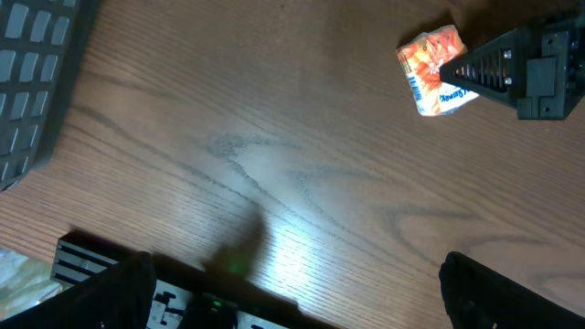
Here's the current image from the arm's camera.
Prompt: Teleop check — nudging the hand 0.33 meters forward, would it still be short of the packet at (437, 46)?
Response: No

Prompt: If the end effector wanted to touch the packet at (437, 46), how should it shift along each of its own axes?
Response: Right: 0.134 meters, up: 0.051 meters and forward: 0.227 meters

